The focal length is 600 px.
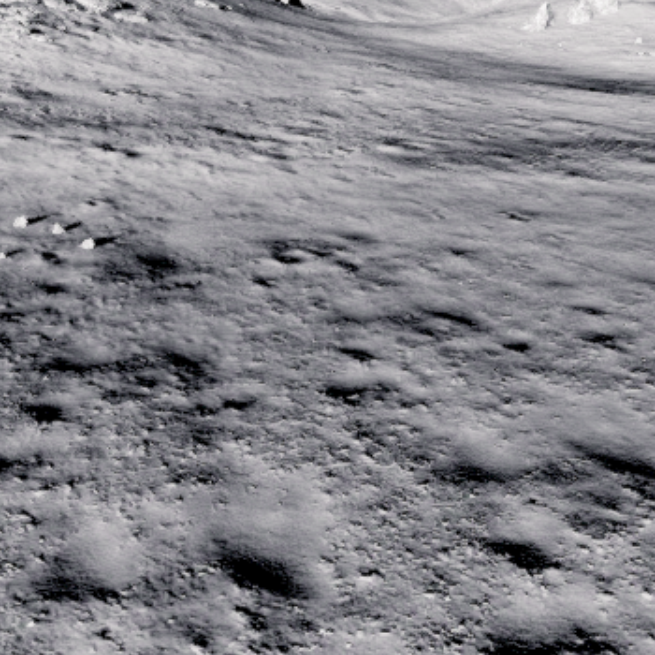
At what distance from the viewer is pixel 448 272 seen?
1148 cm

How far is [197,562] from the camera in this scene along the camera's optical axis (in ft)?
17.3

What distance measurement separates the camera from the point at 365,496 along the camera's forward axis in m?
5.97

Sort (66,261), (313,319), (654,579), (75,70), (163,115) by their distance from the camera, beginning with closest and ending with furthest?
(654,579) < (313,319) < (66,261) < (163,115) < (75,70)

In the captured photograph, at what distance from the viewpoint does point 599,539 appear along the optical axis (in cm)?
528

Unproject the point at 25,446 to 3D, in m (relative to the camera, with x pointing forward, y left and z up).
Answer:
(6.96, 3.39, -1.40)

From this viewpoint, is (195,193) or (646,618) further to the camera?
(195,193)

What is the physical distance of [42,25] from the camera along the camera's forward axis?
38.9 meters

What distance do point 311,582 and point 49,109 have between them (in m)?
25.7

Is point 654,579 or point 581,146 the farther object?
point 581,146

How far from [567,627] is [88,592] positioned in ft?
13.3

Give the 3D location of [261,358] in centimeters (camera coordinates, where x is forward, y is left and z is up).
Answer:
(866, 91, -50)

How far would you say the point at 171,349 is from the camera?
29.5 feet

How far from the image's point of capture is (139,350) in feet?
29.4

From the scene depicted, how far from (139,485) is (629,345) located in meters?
7.08

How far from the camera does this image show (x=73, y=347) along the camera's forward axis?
9103 mm

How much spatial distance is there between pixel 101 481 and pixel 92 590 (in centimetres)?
148

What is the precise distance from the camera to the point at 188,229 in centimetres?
1405

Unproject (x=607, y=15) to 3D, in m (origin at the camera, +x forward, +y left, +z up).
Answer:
(66.47, -29.87, 32.30)

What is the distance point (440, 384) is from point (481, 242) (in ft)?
19.5

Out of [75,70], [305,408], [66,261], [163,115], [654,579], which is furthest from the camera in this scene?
[75,70]

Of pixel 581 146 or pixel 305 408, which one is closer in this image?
pixel 305 408

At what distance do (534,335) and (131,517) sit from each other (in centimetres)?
628
